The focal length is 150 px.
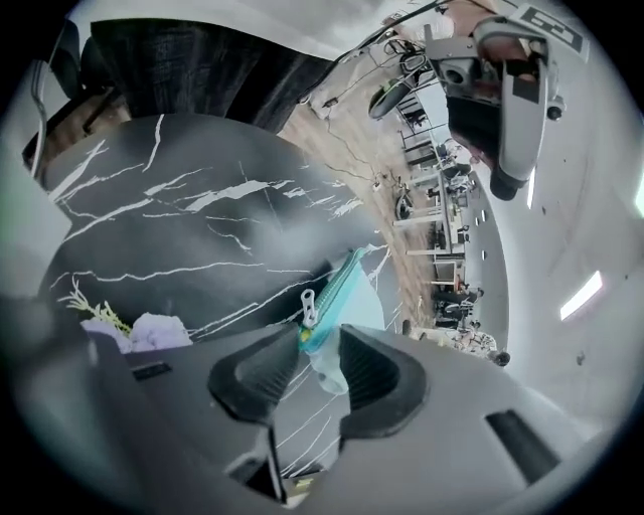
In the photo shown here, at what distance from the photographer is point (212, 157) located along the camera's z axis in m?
0.12

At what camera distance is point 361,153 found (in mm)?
1840

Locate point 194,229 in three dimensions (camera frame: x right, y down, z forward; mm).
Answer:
(-114, -20, 113)

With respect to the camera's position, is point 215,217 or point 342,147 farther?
point 342,147

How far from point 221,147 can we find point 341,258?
21.5 centimetres

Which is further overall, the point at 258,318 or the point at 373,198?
the point at 373,198

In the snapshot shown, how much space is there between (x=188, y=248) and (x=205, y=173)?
7.7 centimetres

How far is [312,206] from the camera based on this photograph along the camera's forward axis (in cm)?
20.7

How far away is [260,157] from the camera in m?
0.16

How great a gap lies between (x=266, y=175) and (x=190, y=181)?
8.4 centimetres

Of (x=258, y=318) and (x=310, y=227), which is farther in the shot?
(x=310, y=227)

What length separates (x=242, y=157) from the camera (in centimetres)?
14.7

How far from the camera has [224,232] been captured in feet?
0.43

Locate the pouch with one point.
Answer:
(324,337)

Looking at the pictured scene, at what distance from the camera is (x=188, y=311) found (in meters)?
0.10

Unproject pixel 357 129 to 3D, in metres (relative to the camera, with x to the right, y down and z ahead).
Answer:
(0.540, -1.824, 1.863)

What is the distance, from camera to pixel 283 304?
16.2 cm

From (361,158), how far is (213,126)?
2.15m
